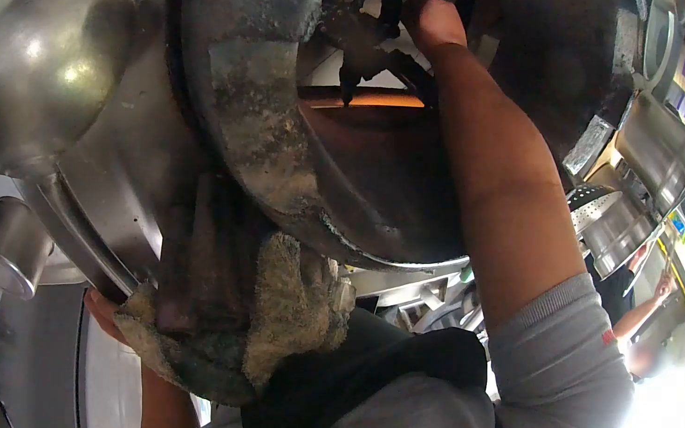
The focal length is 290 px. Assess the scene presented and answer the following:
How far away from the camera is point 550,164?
19.7cm

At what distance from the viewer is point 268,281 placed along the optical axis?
0.593 feet

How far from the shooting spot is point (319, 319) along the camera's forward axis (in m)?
0.199

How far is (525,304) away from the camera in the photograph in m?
0.156

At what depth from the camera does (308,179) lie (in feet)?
0.522

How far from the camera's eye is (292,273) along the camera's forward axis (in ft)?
0.665

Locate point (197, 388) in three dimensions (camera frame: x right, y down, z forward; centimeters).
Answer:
(-10.7, 13.3, 16.6)

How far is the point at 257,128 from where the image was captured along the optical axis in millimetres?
129

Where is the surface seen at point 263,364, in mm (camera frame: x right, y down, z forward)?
(-59, 116, 193)

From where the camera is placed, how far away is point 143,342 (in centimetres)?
15.2

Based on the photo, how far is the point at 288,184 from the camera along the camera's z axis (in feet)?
0.509
